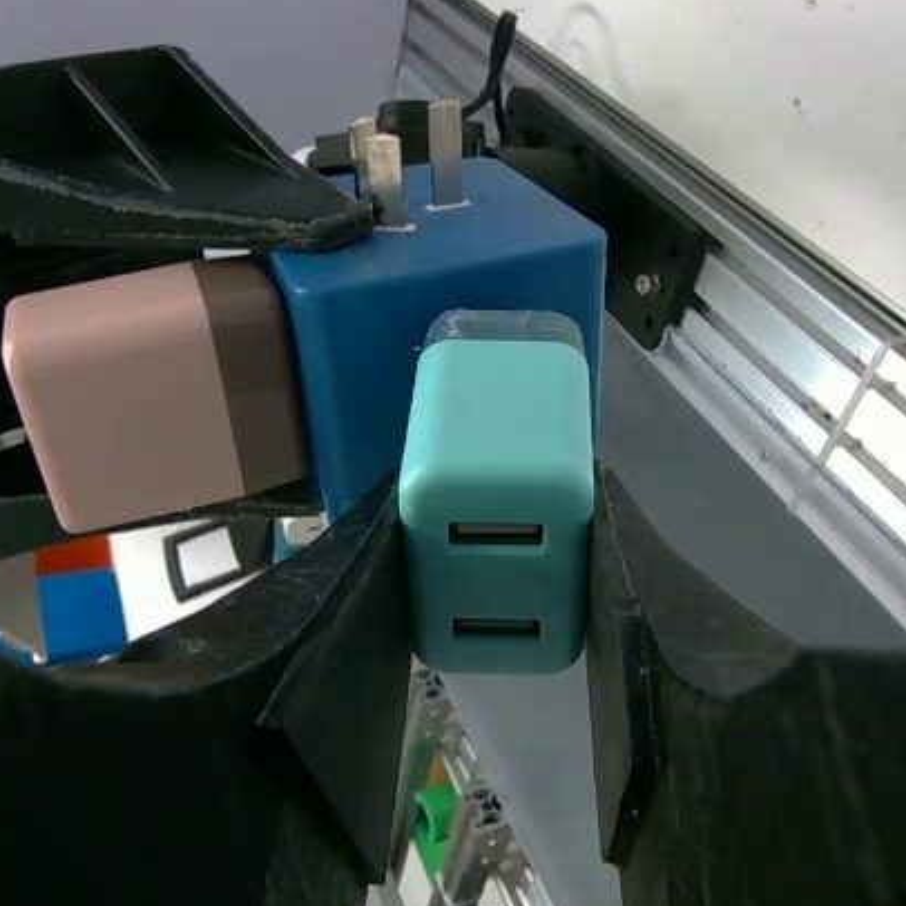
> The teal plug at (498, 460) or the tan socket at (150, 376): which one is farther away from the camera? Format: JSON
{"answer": "tan socket"}
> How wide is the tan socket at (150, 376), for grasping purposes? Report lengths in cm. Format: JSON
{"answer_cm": 4.5}
